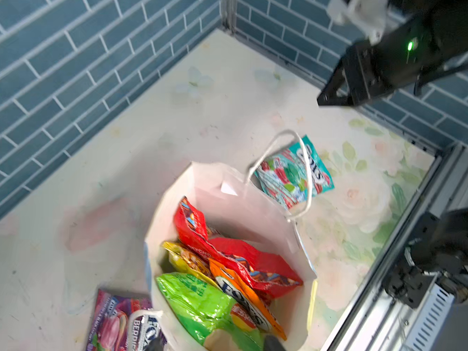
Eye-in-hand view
Is the paper bag at (234, 199) to the right or left of the gripper in the image?
=> right
Hey, are your fingertips off to the right of the red pack at (234, 250)? (yes/no)
=> No
which way does the paper bag at (234, 199) move in the image to get to the green chip bag at (204, 309), up or down?
=> down
Must the orange pack at (245, 297) travel right to line up horizontally with the gripper, which stays where it is? (yes/no)
=> No
In the image, does the red pack at (234, 250) appear up or down from the green chip bag at (204, 309)?
=> up
Does the gripper undershoot the green chip bag at (204, 309) with its fingertips when it advances 0.4 metres in its pointing direction? (yes/no)
=> No
